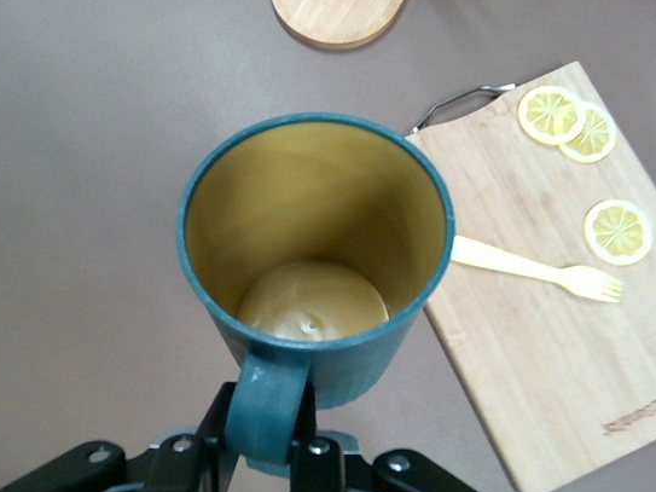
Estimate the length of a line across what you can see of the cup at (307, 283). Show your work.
Real size ~ 7.0 cm
Endpoints: (207, 309), (451, 247)
Size in pixels = sqrt((451 - 207)**2 + (309 - 247)**2) = 252 px
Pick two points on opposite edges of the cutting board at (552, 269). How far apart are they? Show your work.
Real size ~ 32.5 cm
Endpoints: (476, 111), (639, 447)
Size in pixels = sqrt((639 - 476)**2 + (447 - 111)**2) = 373 px
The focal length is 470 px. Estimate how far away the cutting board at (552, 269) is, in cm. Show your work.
Depth = focal length * real size / size in pixels = 470 * 32.5 / 373 = 41.0 cm
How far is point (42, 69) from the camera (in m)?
0.48
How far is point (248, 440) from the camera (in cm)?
12.5
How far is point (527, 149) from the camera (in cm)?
43.4
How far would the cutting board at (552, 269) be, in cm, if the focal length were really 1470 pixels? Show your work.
Depth = focal length * real size / size in pixels = 1470 * 32.5 / 373 = 128.1 cm
